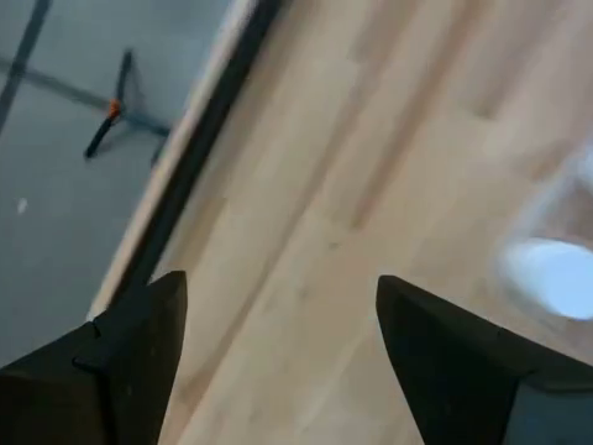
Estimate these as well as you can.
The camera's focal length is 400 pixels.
What is the depth value of the white pill bottle (cm)? Reply in plain English.
Answer: Seen from the camera, the white pill bottle lies at a depth of 20.5 centimetres.
L/R offset to the white pill bottle from the tips (cm)? Reply in plain English.
Answer: The left-right offset of the white pill bottle with respect to the end effector is 15.4 centimetres right.
